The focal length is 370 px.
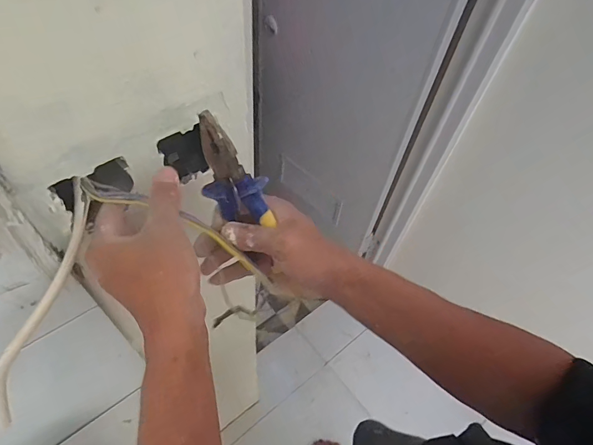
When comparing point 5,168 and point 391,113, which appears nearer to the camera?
point 5,168

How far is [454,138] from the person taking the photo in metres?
0.94

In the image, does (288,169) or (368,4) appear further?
(288,169)

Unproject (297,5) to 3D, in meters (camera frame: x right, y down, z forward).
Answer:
(0.000, -0.637, 1.097)

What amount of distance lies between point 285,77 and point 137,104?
1.07 m

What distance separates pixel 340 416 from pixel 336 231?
2.308 ft

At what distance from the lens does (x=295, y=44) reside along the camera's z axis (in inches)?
45.94

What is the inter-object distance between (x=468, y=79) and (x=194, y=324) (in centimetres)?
82.5

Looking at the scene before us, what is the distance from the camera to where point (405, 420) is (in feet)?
4.26

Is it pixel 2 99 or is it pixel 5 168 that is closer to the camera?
pixel 2 99

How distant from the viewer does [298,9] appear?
1100mm

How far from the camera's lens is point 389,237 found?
1329 mm

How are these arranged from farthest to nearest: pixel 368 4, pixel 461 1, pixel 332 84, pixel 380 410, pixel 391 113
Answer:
pixel 380 410 > pixel 332 84 > pixel 391 113 > pixel 368 4 > pixel 461 1

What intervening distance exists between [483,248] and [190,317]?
927mm

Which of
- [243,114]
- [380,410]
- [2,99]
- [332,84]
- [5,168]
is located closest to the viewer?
[2,99]

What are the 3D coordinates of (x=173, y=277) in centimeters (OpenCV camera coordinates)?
(-8.7, 3.9, 25.8)

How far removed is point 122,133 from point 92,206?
7.5 centimetres

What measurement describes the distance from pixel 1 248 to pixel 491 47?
34.18 inches

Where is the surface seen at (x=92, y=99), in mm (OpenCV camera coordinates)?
(-144, -87, 255)

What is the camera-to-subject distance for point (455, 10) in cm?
77.1

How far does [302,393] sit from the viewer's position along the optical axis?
4.841 ft

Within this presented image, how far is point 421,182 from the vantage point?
1108 millimetres

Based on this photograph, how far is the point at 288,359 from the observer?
4.935 feet
